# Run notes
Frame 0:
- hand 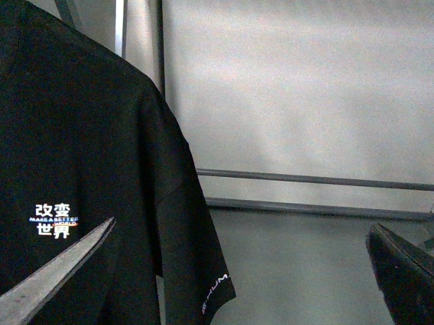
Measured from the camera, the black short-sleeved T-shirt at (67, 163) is 312 mm away.
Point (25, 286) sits 64 mm from the camera.
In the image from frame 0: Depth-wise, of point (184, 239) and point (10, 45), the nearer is point (10, 45).
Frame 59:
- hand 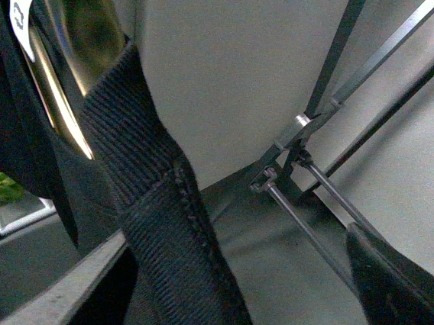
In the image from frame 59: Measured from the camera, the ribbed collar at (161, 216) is 68 mm away.
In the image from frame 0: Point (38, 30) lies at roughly 263 mm from the camera.
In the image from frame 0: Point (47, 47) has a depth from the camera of 267 mm.
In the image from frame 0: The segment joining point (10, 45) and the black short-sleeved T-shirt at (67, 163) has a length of 116 mm.
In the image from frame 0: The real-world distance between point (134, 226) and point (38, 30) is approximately 215 mm.
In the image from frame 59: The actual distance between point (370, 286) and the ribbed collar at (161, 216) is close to 64 mm.
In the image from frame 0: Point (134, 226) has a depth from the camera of 348 mm.
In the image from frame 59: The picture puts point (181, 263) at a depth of 68 mm.
